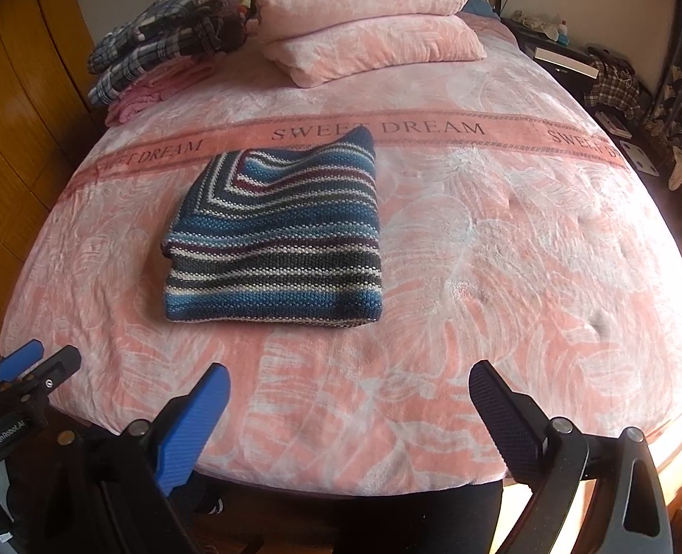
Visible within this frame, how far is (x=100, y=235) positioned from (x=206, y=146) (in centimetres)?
29.3

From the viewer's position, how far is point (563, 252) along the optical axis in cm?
33.5

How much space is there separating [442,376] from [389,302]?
101 millimetres

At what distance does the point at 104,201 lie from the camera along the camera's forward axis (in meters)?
0.511

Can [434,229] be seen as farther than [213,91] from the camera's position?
No

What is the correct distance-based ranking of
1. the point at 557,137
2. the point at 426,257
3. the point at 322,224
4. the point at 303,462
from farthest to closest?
the point at 557,137 → the point at 426,257 → the point at 322,224 → the point at 303,462

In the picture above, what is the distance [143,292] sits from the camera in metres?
0.372

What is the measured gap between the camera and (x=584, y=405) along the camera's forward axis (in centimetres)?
22.4

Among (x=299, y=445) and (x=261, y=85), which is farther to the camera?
(x=261, y=85)

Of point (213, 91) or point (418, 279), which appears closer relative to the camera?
point (418, 279)

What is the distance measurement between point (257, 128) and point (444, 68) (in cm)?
54.6

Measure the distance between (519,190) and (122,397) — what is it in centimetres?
64.6

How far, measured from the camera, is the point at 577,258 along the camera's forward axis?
329 mm

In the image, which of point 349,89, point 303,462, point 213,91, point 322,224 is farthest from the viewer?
point 213,91

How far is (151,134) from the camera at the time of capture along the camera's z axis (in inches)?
24.79

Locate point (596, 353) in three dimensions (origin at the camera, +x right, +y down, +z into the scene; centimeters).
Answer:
(31.2, 9.4, 25.5)

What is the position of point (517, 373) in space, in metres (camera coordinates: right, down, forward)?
(0.185, 0.102, 0.263)

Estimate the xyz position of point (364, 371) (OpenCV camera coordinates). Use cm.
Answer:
(2.3, 9.6, 29.2)

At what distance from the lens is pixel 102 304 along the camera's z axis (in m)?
0.371

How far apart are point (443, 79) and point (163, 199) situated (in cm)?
70.6

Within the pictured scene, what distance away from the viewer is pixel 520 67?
26.83 inches

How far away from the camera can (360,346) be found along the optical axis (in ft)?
1.008

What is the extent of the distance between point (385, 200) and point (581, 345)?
0.327 m
